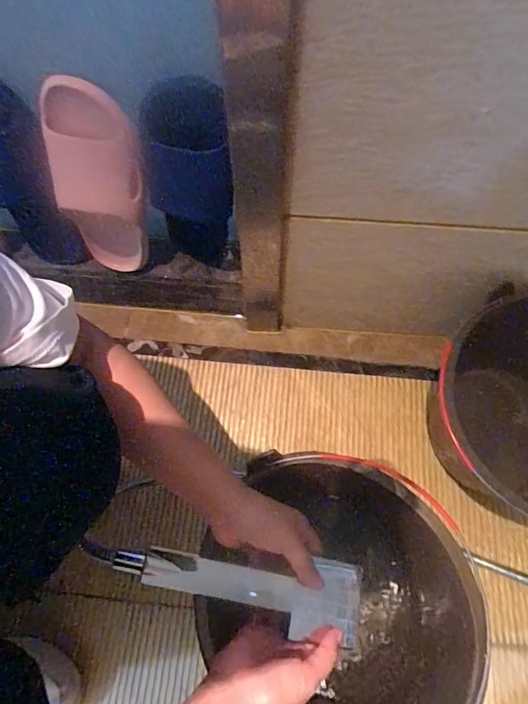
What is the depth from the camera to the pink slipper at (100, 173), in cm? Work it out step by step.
Edges: (79, 77), (119, 272)
Actual span parallel to the image plane ~ 24.3 cm
Span in the image = sqrt((119 - 79)**2 + (272 - 77)**2) = 199 px
Focal length ~ 440 px
Depth = focal length * actual span / span in the image = 440 * 24.3 / 199 = 53.7 cm
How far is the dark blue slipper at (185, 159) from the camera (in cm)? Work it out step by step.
Edges: (185, 75), (212, 267)
Actual span parallel to the image plane ~ 23.1 cm
Span in the image = sqrt((212 - 185)**2 + (267 - 75)**2) = 194 px
Depth = focal length * actual span / span in the image = 440 * 23.1 / 194 = 52.4 cm
